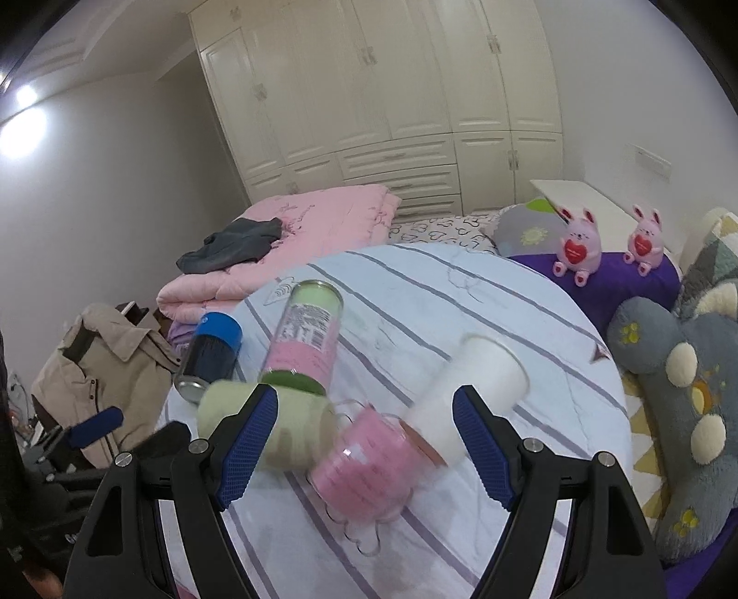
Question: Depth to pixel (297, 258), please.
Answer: Somewhere near 0.930 meters.

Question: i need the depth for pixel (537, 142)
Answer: 1.357 meters.

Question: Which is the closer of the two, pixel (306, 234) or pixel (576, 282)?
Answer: Pixel (576, 282) is nearer.

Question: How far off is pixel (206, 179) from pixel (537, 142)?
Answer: Looks like 3.312 meters.

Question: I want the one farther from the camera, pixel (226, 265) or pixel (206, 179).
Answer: Pixel (206, 179), I'd say.

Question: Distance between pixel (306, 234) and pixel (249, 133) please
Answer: Approximately 1.365 meters.

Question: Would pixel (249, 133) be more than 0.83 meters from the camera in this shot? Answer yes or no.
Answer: yes

